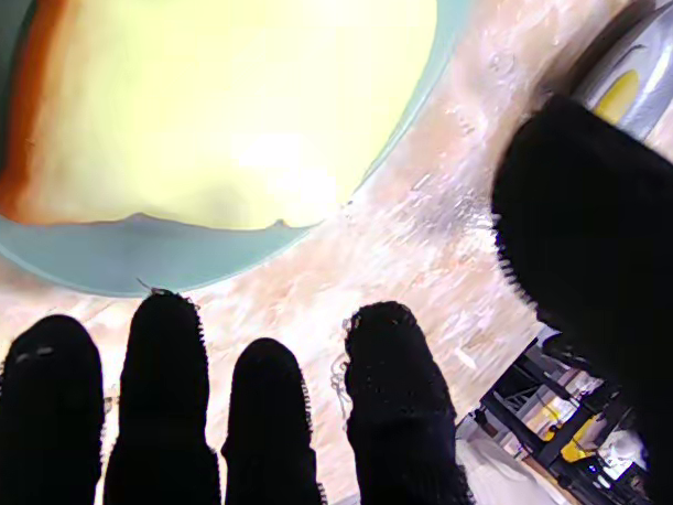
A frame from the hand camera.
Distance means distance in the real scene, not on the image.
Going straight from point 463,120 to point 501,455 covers 92.6 centimetres.
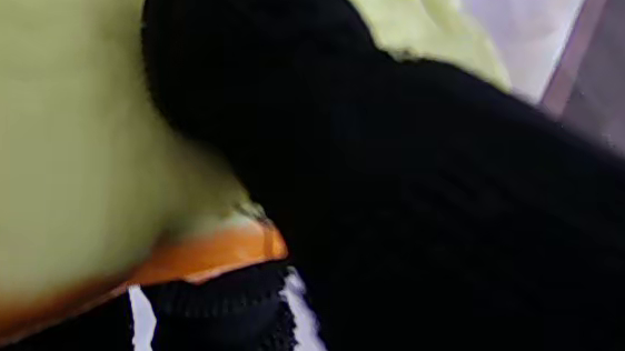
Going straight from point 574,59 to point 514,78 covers 6.5 centimetres.
